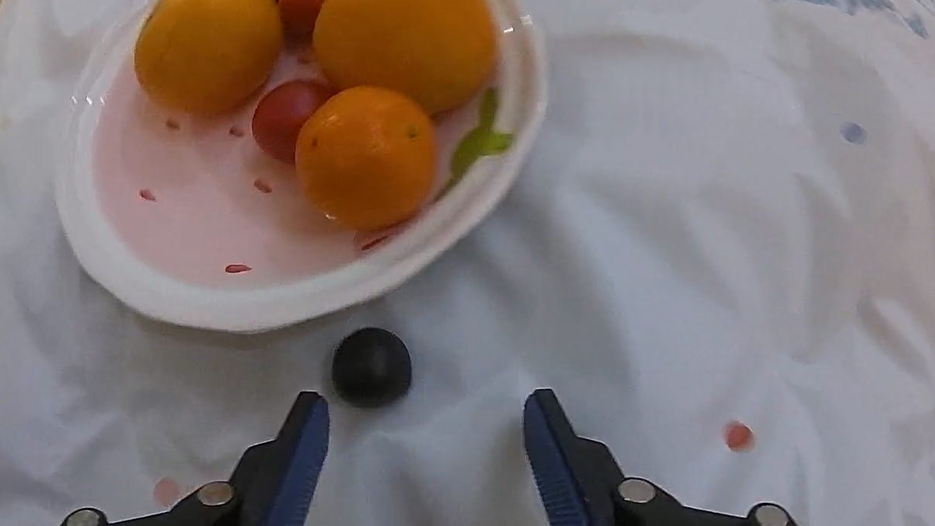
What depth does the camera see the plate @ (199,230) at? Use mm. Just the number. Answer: 161
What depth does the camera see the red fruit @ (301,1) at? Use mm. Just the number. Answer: 163
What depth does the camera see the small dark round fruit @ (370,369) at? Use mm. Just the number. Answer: 136
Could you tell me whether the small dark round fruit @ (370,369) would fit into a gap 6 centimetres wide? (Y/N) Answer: Y.
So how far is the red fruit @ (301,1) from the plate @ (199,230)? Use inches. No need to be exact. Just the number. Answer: 4
